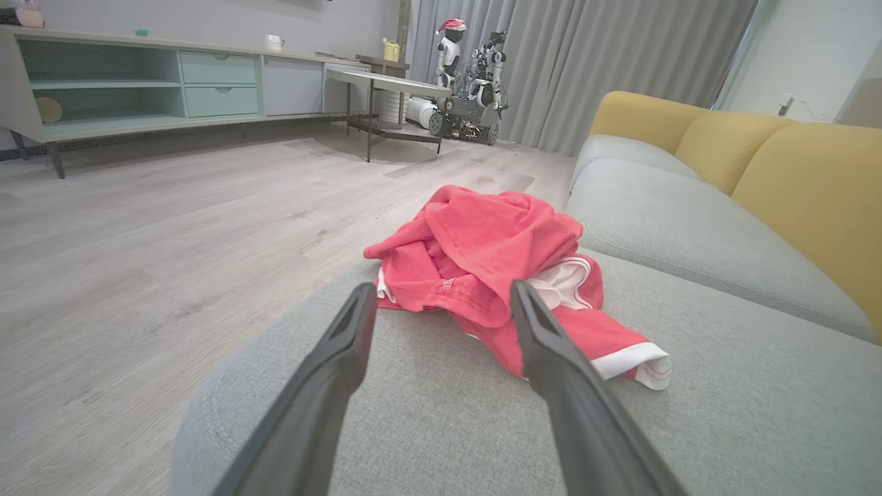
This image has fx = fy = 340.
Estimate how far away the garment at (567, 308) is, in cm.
29.4
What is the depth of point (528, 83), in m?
3.42
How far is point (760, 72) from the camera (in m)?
2.14
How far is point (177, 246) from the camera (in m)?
1.00
